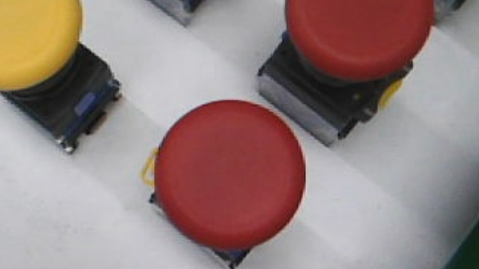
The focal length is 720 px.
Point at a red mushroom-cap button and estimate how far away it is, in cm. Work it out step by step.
Location: (359, 0)
Endpoints: (285, 10), (432, 10)
Size in pixels = 432 - 285 = 147 px
True size ≈ 3.8 cm
Depth = focal length × true size / size in pixels = 720 × 3.8 / 147 = 18.6 cm
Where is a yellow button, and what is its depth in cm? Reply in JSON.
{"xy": [9, 8], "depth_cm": 19.0}
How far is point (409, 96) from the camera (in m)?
0.260
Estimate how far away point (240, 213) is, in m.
0.178
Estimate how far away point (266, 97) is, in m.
0.260
